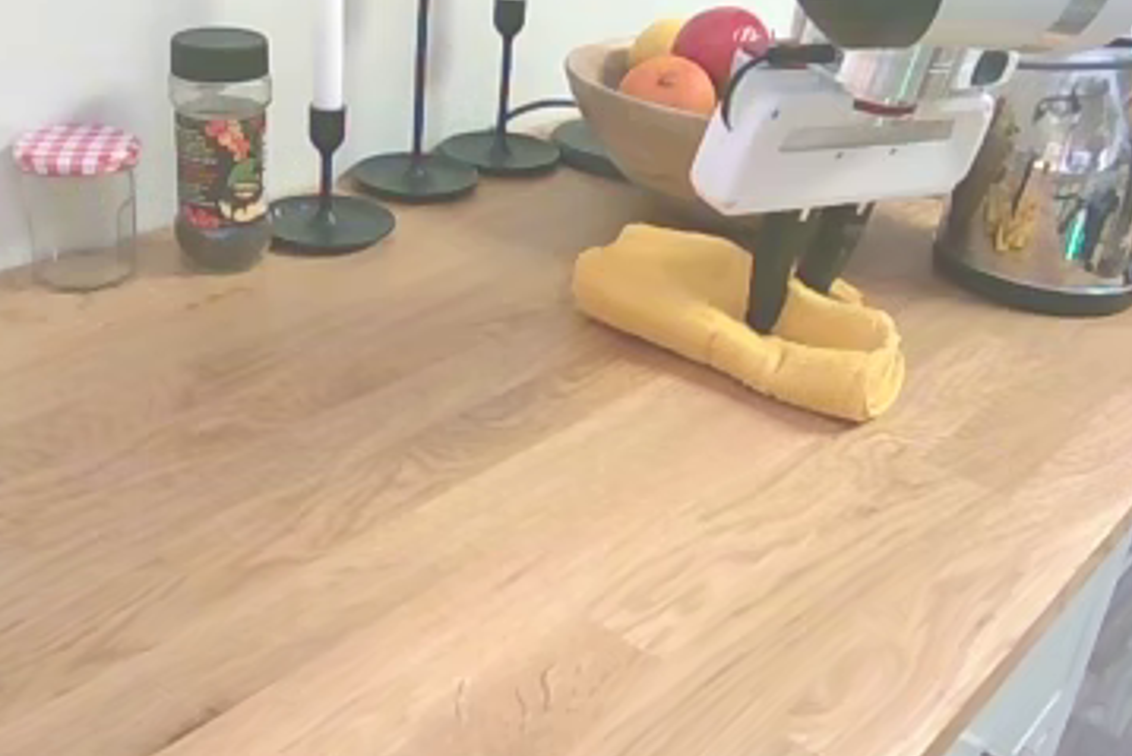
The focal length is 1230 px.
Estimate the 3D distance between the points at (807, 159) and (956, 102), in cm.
10.0
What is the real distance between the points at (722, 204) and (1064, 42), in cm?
18.5
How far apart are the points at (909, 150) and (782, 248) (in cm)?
9.4
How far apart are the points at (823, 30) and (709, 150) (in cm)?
13.0
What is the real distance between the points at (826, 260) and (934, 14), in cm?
25.8
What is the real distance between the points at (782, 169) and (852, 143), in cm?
5.1
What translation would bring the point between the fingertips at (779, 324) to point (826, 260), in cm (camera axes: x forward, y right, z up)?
-2.3, 2.3, 4.0
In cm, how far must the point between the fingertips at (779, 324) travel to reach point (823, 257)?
5.2
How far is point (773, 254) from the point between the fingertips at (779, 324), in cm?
6.8
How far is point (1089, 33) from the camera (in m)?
0.574
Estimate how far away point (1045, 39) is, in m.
0.575
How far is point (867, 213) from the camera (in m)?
0.764
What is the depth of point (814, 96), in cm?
67.6
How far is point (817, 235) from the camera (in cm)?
78.2
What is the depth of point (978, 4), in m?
0.543
